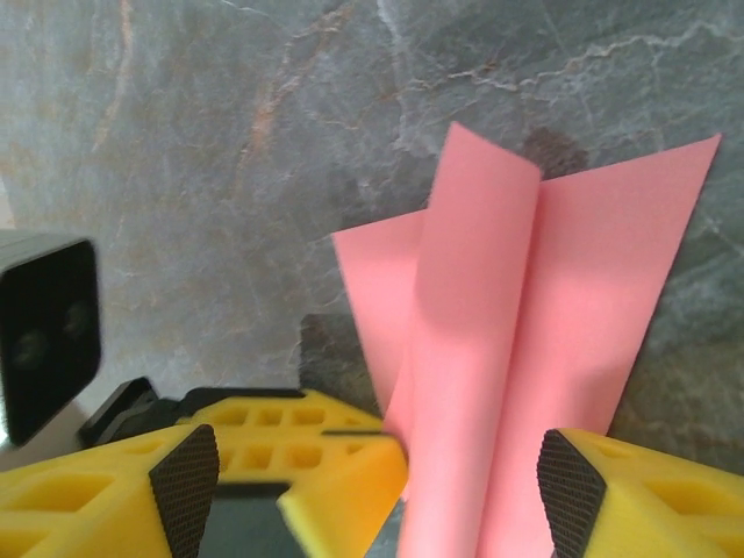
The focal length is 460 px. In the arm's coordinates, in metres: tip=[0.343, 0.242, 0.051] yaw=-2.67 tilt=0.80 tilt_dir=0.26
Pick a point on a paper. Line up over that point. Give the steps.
Paper: at (523, 327)
Where the gripper would land: (450, 399)
Gap right in the image ≈ 0.014 m
Gap up in the image ≈ 0.021 m
Image right, in the arm's axes = (cos(yaw), sin(yaw)) = (cos(-2.67), sin(-2.67)) = (-0.891, -0.454)
Image up, in the arm's axes = (-sin(yaw), cos(yaw)) = (0.454, -0.891)
Move = gap right × image right + gap up × image up = 0.014 × (-0.891, -0.454) + 0.021 × (0.454, -0.891) = (-0.003, -0.025) m
Target = tip + move = (0.343, 0.242) + (-0.003, -0.025) = (0.340, 0.217) m
Distance to move = √((-0.003)² + (-0.025)²) = 0.025 m
Already lined up (within 0.02 m)? 0.025 ≥ 0.02, so no
